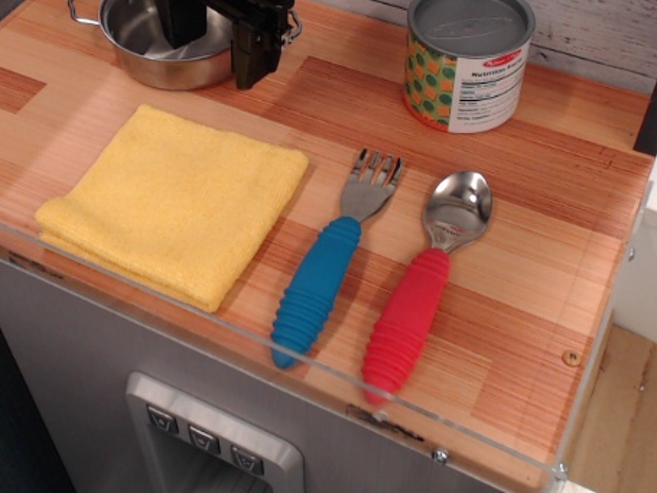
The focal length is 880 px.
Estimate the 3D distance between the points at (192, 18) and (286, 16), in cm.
7.2
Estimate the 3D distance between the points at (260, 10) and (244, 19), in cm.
0.9
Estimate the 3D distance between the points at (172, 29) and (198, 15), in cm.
2.0
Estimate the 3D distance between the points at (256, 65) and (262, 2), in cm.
4.0
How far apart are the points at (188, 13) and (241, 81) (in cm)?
5.7
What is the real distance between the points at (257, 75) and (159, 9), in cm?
6.8
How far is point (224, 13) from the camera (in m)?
0.466
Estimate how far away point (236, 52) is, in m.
0.461
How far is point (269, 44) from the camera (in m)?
0.458
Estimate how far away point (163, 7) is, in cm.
48.7
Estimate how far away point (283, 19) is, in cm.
44.1
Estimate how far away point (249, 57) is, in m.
0.455
